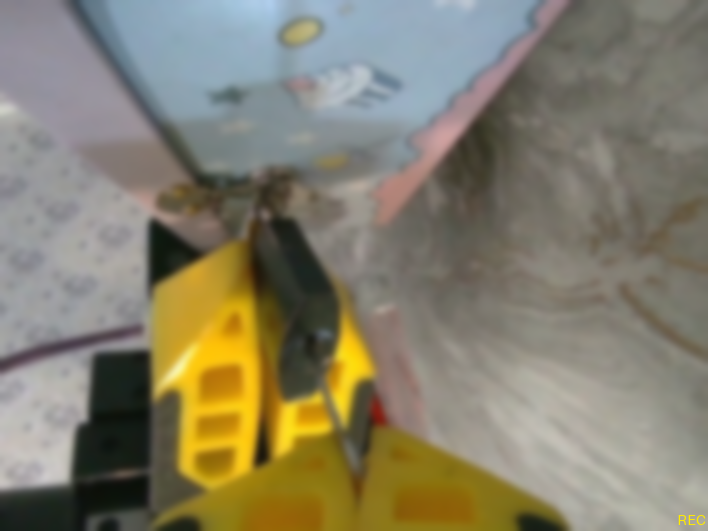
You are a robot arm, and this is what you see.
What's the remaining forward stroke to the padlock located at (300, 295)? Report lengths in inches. Roughly 0.9 inches.
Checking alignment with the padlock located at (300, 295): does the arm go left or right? That's left.
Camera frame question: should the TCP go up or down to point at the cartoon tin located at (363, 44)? Shift up, then it points at the cartoon tin located at (363, 44).
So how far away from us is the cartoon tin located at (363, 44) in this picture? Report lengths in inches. It's roughly 2.8 inches from the lens.
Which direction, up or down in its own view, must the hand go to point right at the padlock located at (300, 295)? Go up to aim at the padlock located at (300, 295).
